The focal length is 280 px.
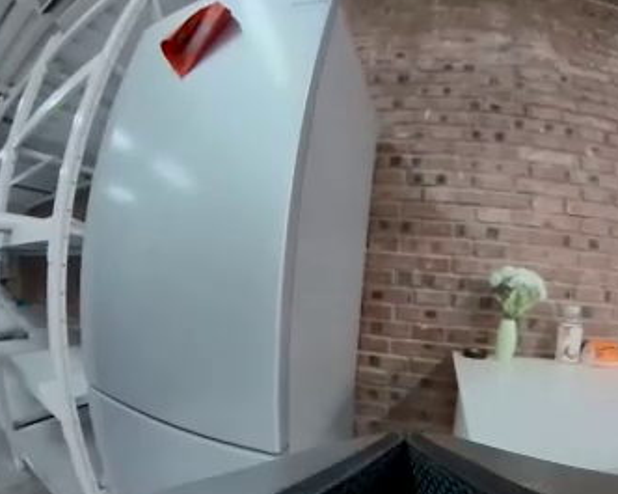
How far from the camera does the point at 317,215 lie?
1.658 feet

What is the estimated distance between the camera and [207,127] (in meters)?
0.472

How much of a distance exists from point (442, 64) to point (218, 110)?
3.027 ft

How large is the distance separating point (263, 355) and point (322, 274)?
0.702 feet

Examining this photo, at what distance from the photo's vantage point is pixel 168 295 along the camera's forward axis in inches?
18.17

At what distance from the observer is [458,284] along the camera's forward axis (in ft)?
2.662

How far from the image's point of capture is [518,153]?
78.0cm

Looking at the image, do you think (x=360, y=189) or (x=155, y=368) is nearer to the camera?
(x=155, y=368)

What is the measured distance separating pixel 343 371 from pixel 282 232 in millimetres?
490

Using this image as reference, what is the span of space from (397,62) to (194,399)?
1.247m

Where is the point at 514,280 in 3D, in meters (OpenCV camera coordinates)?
(0.567, 0.079, 0.645)

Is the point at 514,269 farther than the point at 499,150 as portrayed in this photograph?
No

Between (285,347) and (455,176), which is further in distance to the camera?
(455,176)

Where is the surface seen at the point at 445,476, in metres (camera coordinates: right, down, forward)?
(0.038, 0.071, 0.062)

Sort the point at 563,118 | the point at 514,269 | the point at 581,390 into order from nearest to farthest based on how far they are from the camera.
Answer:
the point at 581,390, the point at 514,269, the point at 563,118

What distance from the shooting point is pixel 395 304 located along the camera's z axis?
2.921 ft

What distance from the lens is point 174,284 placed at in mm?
458

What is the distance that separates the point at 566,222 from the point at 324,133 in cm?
82.3

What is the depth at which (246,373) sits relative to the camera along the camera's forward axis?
1.270 ft

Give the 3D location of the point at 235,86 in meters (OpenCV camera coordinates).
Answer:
(-0.130, -0.263, 0.463)

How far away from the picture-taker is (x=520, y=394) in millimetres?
411

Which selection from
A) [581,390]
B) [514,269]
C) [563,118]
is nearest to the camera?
[581,390]

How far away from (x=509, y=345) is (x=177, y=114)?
958mm
